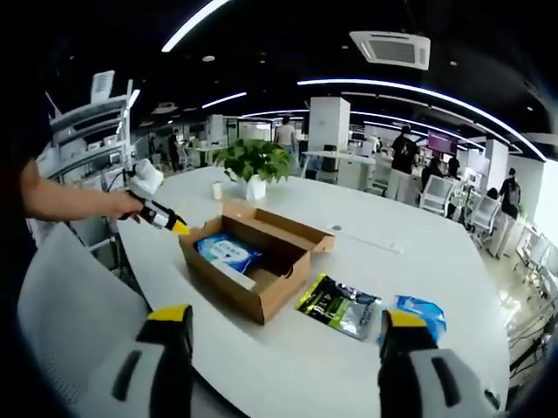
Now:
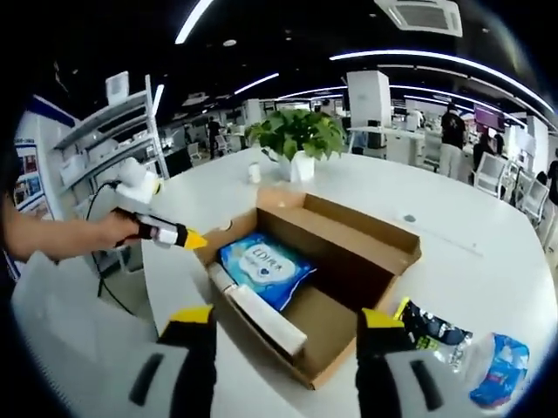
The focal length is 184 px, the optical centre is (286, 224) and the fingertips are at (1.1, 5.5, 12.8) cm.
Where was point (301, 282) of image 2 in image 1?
[252, 260]
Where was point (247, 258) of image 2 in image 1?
[215, 248]
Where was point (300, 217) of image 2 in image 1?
[252, 222]
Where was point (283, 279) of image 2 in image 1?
[240, 260]
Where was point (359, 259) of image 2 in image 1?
[289, 244]
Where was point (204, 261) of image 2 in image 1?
[185, 247]
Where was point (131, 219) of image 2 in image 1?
[138, 200]
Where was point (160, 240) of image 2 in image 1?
[155, 222]
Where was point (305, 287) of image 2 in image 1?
[255, 267]
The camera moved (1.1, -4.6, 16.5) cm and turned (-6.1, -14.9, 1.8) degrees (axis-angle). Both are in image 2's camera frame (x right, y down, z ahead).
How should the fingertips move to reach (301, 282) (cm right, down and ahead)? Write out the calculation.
Match in image 1: (252, 260)
Lens distortion: small
Without the rotation = (252, 260) rotated by (6.1, 14.9, -1.8) degrees = (301, 240)
Shift in y = 240 - 282 = -42 px
Pixels from centre = 240 - 224 = 16 px
Depth = (focal length · move down - pixels from centre · move ahead) / shift = (184 · (-4.6) - 16 · 16.5) / (-42) = (-846.4 - 264) / (-42) = -1110.4 / (-42) = 26.4 cm
Right of the camera ≈ 2.1 cm
Down from the camera ≈ 8.7 cm
From the fingertips = (right, down, depth) - fingertips = (2.1, 8.7, 26.4) - (1.1, 5.5, 12.8) = (1.0, 3.2, 13.6) cm
Would the fingertips close on that exact spot? no
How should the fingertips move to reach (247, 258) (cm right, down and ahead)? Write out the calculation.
Match in image 1: (215, 248)
Lens distortion: small
Without the rotation = (215, 248) rotated by (6.1, 14.9, -1.8) degrees = (267, 229)
Shift in y = 229 - 258 = -29 px
Pixels from centre = 229 - 224 = 5 px
Depth = (focal length · move down - pixels from centre · move ahead) / shift = (184 · (-4.6) - 5 · 16.5) / (-29) = (-846.4 - 82.5) / (-29) = -928.9 / (-29) = 32.0 cm
Right of the camera ≈ -7.1 cm
Down from the camera ≈ 6.1 cm
From the fingertips = (right, down, depth) - fingertips = (-7.1, 6.1, 32.0) - (1.1, 5.5, 12.8) = (-8.2, 0.6, 19.2) cm
Would the fingertips close on that exact spot? no
